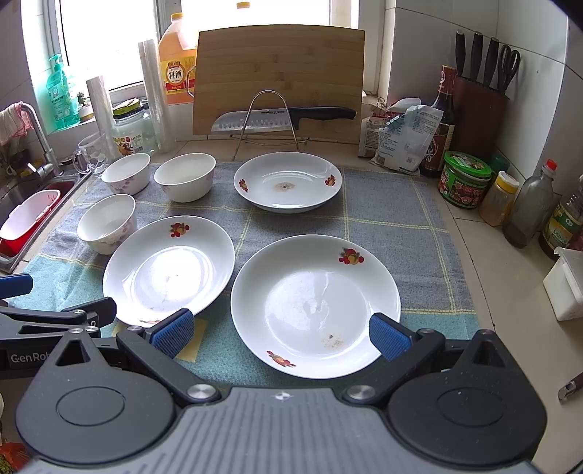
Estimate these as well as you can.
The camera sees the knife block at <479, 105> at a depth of 36.9 centimetres.
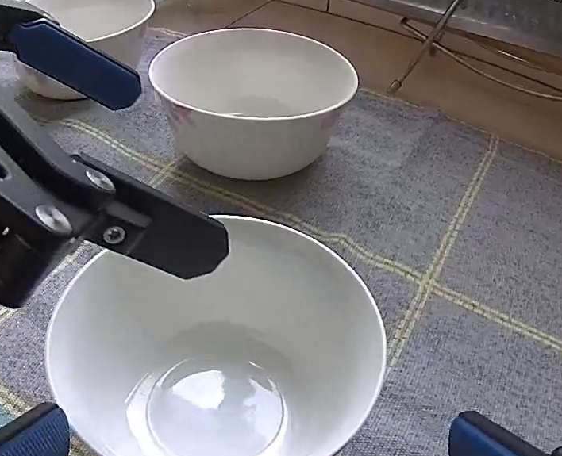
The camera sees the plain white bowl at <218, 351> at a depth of 22.5 centimetres.
